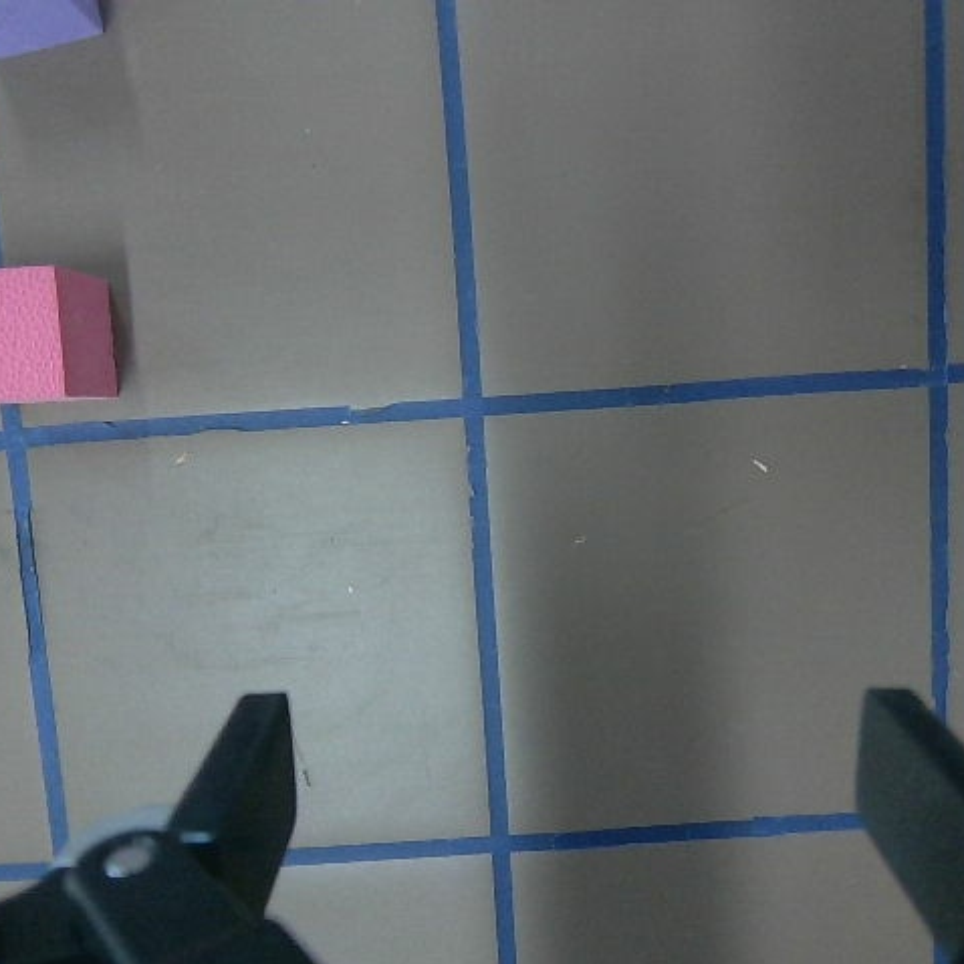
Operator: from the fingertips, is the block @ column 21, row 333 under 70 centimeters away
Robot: yes
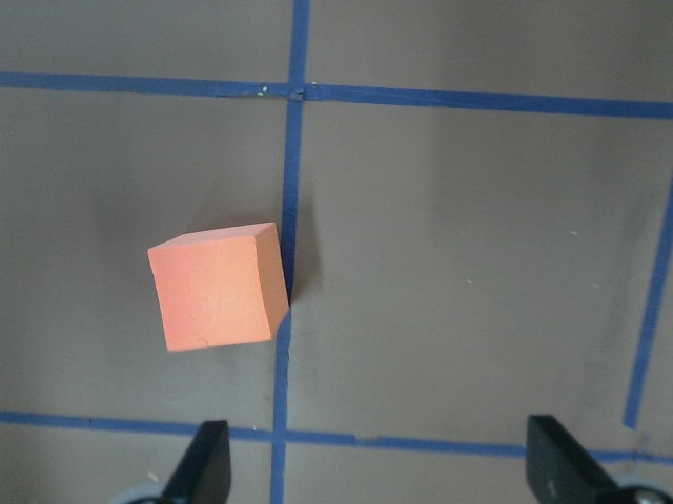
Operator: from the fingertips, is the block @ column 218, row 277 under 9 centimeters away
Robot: no
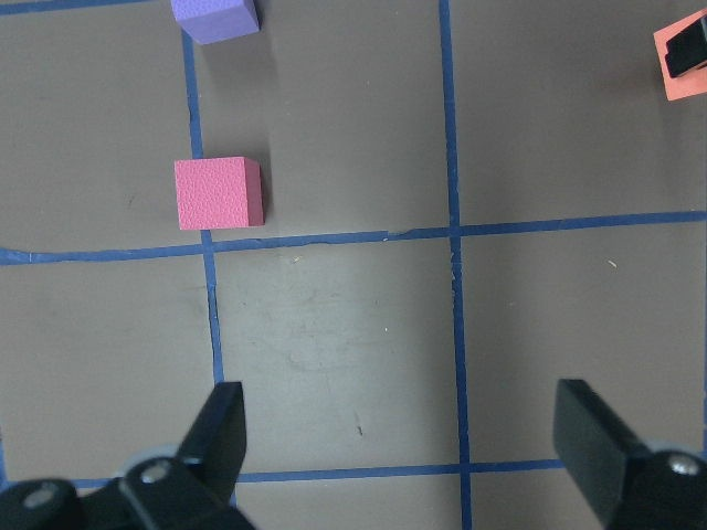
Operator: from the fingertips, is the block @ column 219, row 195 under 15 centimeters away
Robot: no
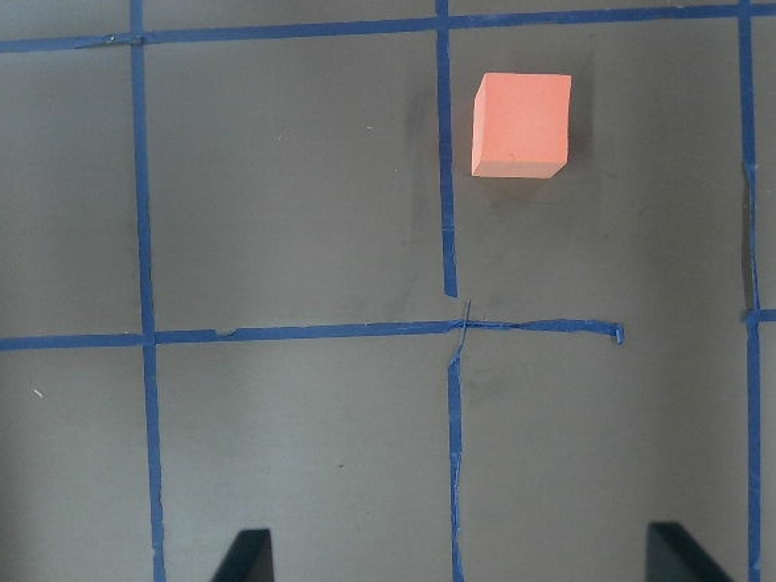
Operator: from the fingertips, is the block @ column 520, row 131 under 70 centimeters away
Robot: yes
